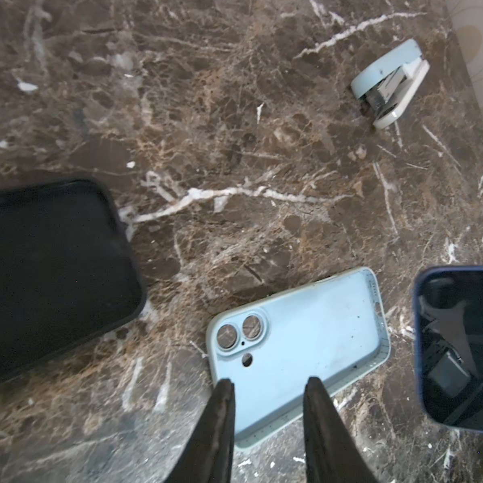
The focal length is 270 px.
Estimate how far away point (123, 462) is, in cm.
13.4
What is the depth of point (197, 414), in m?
0.154
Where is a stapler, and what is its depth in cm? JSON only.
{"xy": [386, 84], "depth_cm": 25.7}
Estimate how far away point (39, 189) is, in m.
0.131
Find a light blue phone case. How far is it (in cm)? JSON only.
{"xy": [324, 337], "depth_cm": 20.5}
